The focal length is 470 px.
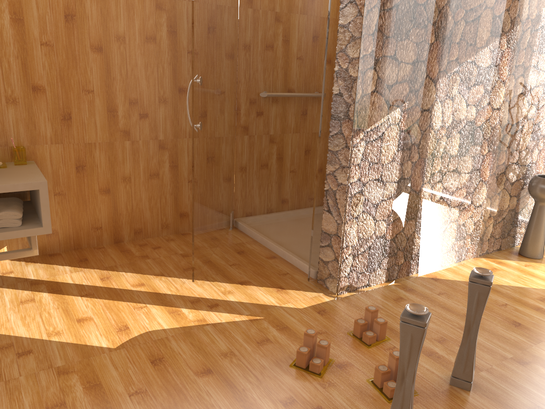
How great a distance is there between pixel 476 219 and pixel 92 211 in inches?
93.5

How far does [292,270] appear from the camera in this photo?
277cm

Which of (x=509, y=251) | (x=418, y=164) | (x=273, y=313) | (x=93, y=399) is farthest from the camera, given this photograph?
(x=509, y=251)

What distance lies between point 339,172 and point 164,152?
128cm

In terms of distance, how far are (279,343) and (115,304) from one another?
2.75 feet

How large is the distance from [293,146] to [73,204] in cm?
161

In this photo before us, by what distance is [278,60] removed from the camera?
331 centimetres

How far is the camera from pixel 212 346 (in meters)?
2.00

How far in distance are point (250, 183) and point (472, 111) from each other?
61.7 inches

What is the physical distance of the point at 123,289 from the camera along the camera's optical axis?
2.44 meters

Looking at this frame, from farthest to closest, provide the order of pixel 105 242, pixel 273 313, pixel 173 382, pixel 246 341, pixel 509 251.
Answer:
pixel 509 251 > pixel 105 242 > pixel 273 313 > pixel 246 341 > pixel 173 382

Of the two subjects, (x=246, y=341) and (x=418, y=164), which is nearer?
(x=246, y=341)

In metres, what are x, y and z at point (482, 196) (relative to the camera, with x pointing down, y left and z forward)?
(-0.05, -1.30, 2.91)

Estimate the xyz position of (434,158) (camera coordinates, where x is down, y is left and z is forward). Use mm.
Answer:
(-250, -880, 2563)

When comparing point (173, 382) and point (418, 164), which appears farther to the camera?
point (418, 164)

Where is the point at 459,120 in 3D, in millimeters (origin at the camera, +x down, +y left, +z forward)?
(-460, -1026, 2588)

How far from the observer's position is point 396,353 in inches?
71.0

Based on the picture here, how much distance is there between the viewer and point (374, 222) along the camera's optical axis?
8.02ft

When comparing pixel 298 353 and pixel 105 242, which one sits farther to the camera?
pixel 105 242

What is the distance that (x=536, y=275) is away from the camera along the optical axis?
287 centimetres

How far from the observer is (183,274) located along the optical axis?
2.65 m

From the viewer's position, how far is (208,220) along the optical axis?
270 centimetres

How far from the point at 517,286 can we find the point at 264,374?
1.69 m
